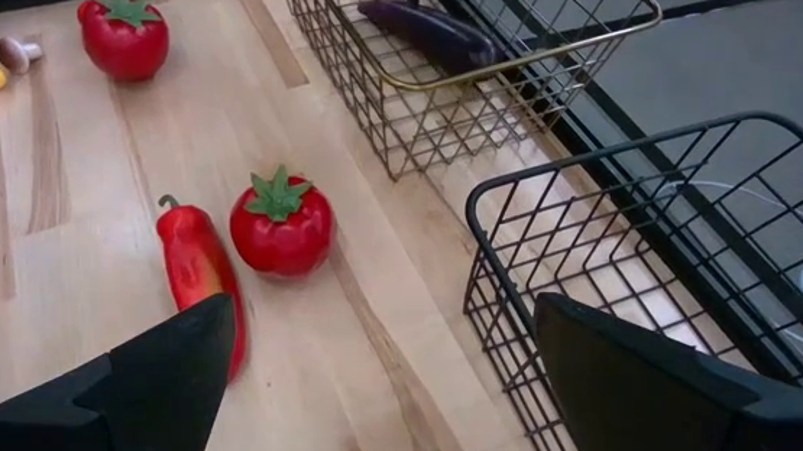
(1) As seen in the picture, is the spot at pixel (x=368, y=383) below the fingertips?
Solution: yes
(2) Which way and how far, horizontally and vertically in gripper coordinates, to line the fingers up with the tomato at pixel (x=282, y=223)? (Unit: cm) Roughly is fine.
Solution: 5 centimetres to the left, 4 centimetres down
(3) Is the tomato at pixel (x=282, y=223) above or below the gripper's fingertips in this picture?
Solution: above
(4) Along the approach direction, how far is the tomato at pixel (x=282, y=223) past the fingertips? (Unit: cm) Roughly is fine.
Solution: 18 centimetres
